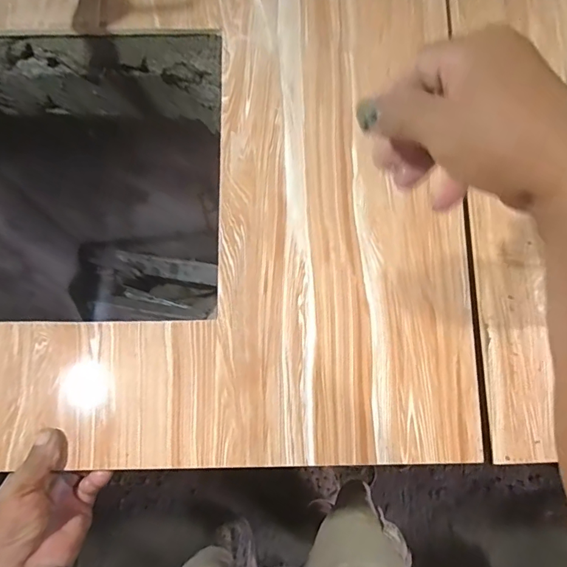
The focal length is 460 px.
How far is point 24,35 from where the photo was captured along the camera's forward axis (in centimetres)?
61.9

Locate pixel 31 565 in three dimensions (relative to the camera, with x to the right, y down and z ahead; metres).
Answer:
(-0.207, 0.234, 0.356)

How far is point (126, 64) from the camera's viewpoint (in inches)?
24.50

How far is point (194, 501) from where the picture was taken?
1.31 metres

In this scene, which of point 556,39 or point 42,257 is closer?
point 556,39

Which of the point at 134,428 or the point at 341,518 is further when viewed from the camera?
the point at 341,518

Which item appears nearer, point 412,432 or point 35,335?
point 412,432

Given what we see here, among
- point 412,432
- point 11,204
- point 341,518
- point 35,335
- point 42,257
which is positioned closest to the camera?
point 412,432

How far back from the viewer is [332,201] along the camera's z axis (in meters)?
0.51

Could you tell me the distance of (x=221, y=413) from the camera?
434 millimetres

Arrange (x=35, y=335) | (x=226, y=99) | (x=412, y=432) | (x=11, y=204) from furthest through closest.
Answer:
1. (x=11, y=204)
2. (x=226, y=99)
3. (x=35, y=335)
4. (x=412, y=432)

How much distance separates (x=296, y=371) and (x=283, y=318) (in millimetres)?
55

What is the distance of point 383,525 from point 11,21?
85.7 cm

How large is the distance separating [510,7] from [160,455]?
636mm

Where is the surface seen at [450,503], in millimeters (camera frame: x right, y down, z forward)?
(513, 683, 1297)

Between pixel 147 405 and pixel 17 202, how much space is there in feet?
2.85

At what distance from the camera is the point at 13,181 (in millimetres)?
1082

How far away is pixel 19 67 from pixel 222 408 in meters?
0.51

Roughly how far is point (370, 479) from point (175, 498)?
59.0 cm

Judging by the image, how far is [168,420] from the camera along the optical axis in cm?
43.2

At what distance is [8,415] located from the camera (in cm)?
44.2

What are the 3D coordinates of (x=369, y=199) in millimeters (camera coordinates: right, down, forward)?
(93, -81, 506)

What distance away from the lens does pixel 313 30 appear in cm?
59.0
